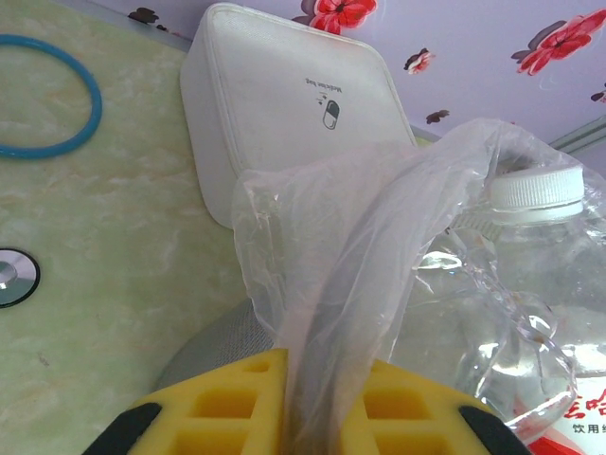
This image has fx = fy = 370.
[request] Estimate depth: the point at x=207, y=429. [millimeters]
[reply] roughly 60 millimeters
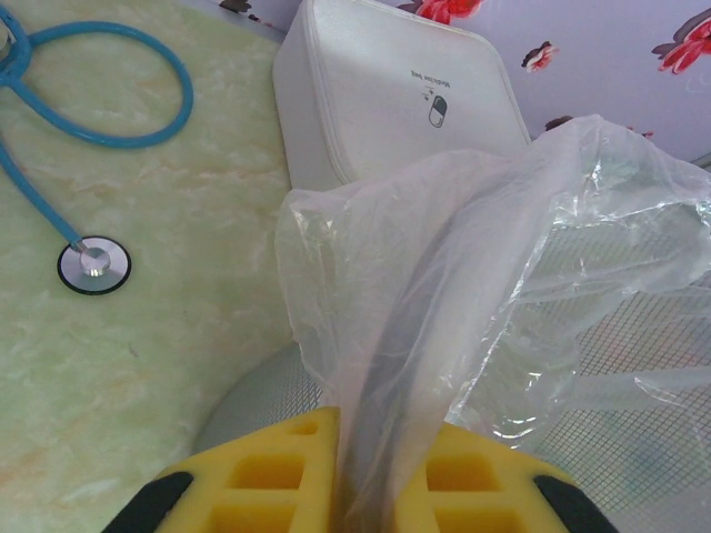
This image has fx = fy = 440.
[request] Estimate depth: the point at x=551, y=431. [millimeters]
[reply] roughly 242 millimeters
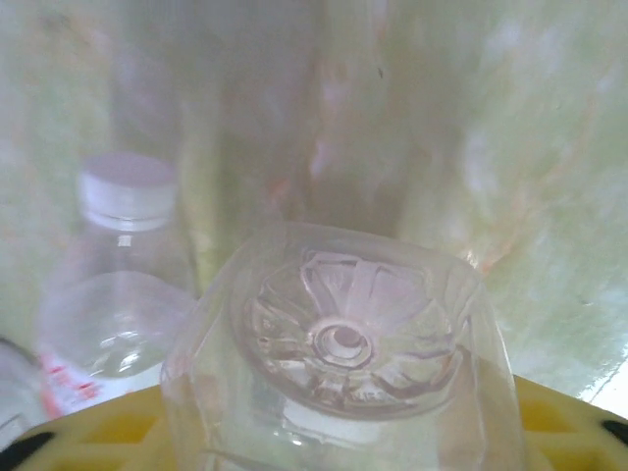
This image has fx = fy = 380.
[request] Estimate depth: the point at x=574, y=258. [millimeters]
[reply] roughly 118 millimeters
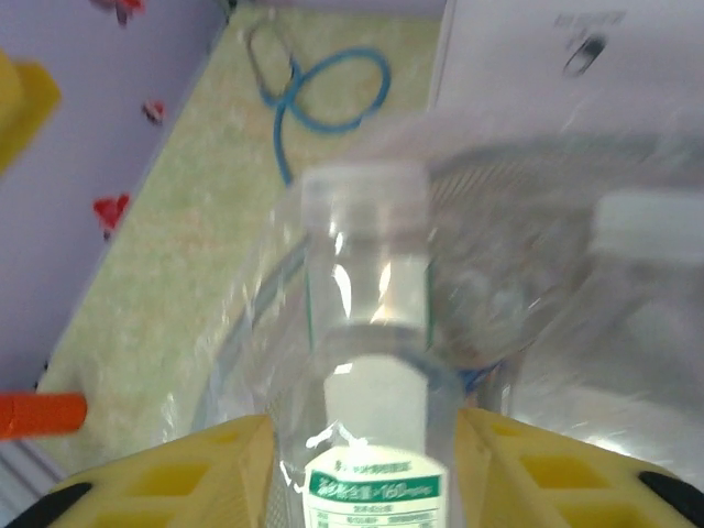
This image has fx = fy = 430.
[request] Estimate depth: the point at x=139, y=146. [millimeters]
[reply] roughly 692 millimeters
